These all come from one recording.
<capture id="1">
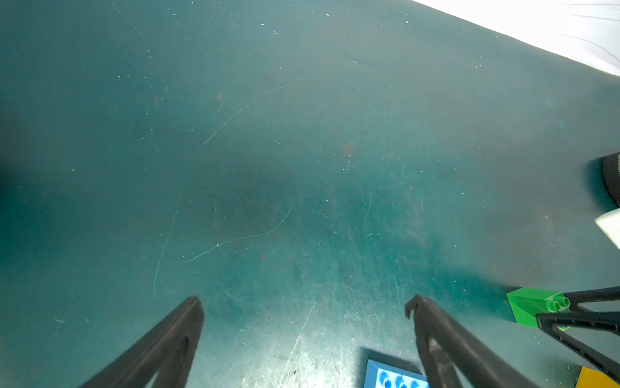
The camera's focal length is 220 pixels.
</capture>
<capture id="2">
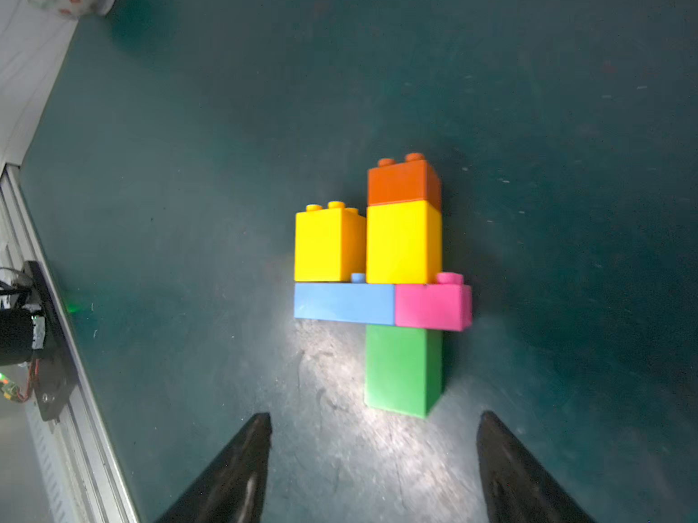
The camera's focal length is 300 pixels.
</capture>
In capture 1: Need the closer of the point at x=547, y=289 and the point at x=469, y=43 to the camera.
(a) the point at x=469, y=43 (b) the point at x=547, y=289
b
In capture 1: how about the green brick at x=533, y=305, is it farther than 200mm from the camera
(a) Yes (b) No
a
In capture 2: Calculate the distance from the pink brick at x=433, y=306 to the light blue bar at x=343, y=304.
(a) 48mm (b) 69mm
a
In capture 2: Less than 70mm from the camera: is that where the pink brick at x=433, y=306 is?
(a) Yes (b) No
b
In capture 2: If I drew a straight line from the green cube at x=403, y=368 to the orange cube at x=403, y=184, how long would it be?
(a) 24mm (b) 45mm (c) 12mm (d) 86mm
d
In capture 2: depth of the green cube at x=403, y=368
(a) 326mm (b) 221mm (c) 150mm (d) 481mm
c
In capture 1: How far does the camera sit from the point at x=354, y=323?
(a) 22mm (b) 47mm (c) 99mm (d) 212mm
d
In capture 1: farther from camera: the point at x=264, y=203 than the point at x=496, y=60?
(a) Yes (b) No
b
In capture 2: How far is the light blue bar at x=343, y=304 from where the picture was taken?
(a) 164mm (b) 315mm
a
